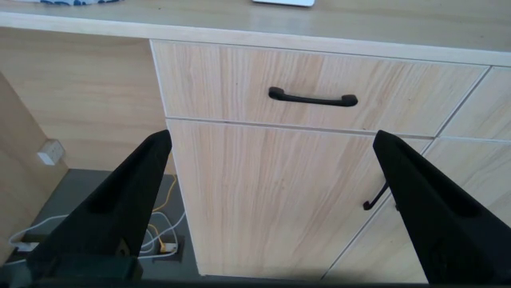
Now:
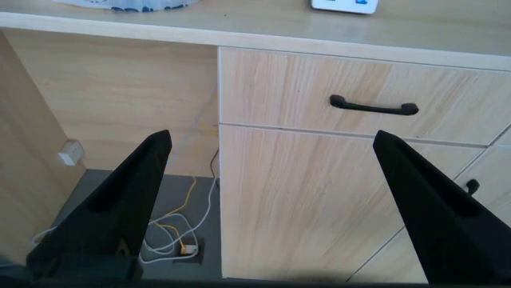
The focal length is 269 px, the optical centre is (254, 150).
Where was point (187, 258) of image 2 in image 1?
[166, 256]
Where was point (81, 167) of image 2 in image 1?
[62, 167]
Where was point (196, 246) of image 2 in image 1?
[175, 244]
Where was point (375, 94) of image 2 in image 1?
[313, 85]
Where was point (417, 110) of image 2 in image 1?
[356, 102]
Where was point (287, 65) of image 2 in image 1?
[220, 57]
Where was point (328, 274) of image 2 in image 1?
[303, 270]
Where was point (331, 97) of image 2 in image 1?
[270, 89]
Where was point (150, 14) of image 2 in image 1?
[83, 7]
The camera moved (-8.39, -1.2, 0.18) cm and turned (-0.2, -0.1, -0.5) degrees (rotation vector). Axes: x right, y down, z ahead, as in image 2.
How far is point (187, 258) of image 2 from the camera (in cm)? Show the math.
In image 1: (166, 256)
Lens distortion: small
Without the rotation = (166, 256) rotated by (0.2, 0.1, 0.5) degrees = (166, 254)
Disparity in x = 166 - 187 = -21 px
Pixels from centre = 166 - 254 = -88 px
Depth = (focal length × move right - pixels from centre × move ahead) / disparity = (269 × (-8.39) - (-88) × 0.18) / (-21) = (-2256.91 - (-15.84)) / (-21) = -2241.07 / (-21) = 106.7 cm
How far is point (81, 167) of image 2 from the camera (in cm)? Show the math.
In image 1: (62, 167)
Lens distortion: small
Without the rotation = (62, 167) rotated by (0.2, 0.1, 0.5) degrees = (63, 164)
Disparity in x = 63 - 81 = -18 px
Pixels from centre = 63 - 254 = -191 px
Depth = (focal length × move right - pixels from centre × move ahead) / disparity = (269 × (-8.39) - (-191) × 0.18) / (-18) = (-2256.91 - (-34.38)) / (-18) = -2222.53 / (-18) = 123.5 cm
